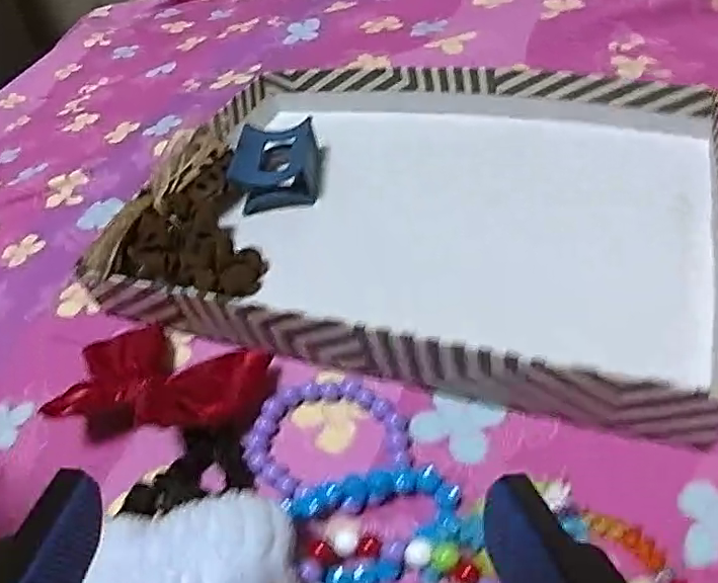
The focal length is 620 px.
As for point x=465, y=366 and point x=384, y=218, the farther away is point x=384, y=218.
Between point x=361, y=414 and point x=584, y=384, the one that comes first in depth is point x=584, y=384.
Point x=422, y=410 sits 25.5 centimeters from the camera.
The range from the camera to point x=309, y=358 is 28.1 centimeters.
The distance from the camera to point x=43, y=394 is 31.0 centimeters.
